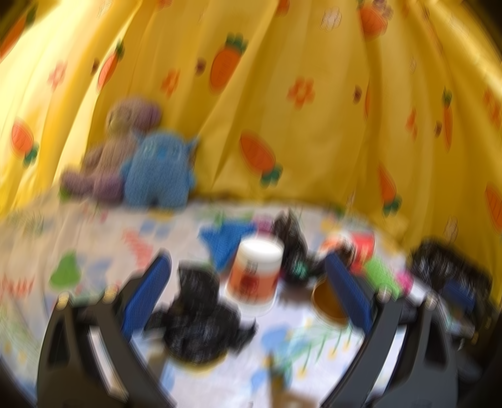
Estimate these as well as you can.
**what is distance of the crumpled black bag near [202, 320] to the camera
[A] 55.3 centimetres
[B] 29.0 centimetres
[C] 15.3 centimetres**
C

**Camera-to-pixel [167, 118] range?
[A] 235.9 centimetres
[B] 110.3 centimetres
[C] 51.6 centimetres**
C

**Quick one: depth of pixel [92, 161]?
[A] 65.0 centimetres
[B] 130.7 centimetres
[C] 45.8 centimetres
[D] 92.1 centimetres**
C

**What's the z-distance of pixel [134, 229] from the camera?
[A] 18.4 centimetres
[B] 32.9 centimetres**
B

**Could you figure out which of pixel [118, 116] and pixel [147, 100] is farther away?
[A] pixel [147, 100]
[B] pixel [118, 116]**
A

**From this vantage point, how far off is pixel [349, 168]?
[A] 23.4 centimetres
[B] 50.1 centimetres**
B

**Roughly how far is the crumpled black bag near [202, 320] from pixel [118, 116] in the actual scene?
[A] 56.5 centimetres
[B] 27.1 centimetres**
A

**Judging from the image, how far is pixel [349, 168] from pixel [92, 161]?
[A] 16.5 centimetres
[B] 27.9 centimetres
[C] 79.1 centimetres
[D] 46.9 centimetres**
C

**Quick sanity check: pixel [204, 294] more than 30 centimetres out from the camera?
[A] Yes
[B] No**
B

